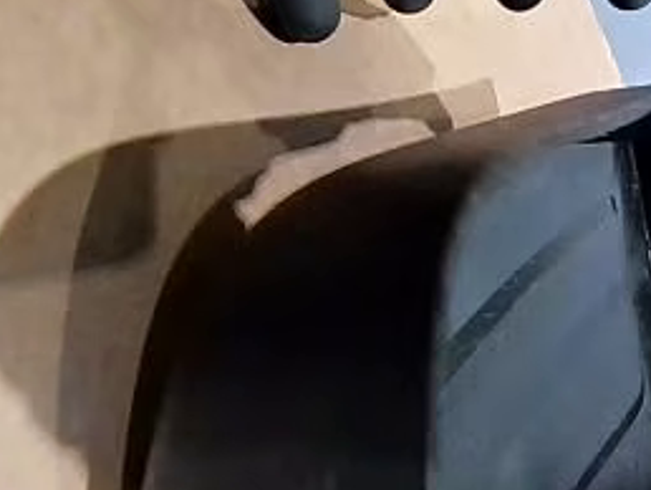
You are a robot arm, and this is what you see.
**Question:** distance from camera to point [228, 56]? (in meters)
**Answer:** It's roughly 0.165 m from the lens.

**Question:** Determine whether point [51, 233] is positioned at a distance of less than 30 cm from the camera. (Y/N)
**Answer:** Y.

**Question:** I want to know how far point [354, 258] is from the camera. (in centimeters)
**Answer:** 12.0 cm.

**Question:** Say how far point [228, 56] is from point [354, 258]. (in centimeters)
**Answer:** Best guess: 6.5 cm.

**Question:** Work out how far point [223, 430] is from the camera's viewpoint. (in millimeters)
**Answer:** Estimated at 119 mm.

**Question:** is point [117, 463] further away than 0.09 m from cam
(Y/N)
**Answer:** Y.

